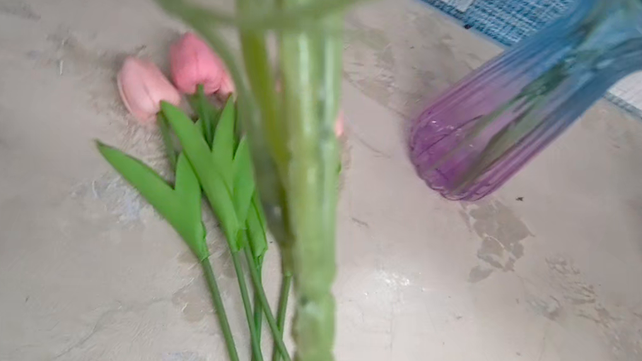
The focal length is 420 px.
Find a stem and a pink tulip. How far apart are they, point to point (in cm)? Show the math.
Stem: at (207, 269), depth ≈ 29.4 cm
Pink tulip: at (144, 88), depth ≈ 29.8 cm
Gap in the image plane ≈ 12.7 cm
Depth gap = 29.8 − 29.4 = 0.4 cm
Distance = √(gap in the image plane² + depth gap²) = √(12.7² + 0.4²) = 12.7 cm
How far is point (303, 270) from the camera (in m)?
0.069
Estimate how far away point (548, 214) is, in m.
0.495
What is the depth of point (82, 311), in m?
0.259
